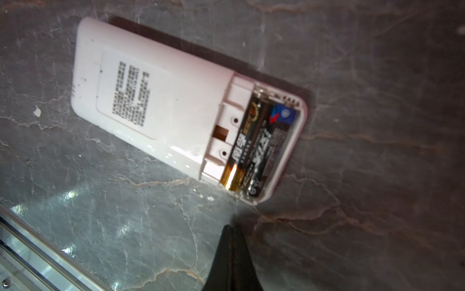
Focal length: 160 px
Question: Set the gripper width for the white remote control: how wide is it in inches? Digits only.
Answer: 2

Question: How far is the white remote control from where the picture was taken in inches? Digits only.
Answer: 3

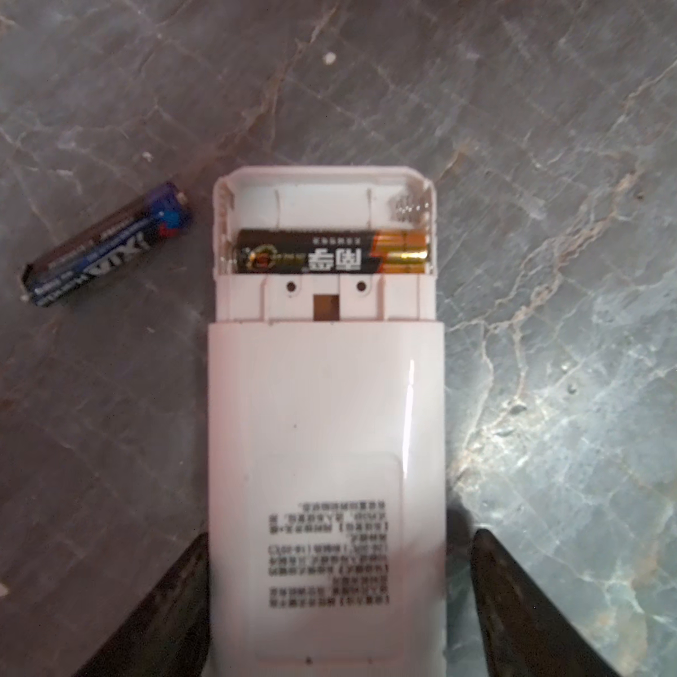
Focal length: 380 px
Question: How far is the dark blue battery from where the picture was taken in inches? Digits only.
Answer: 4

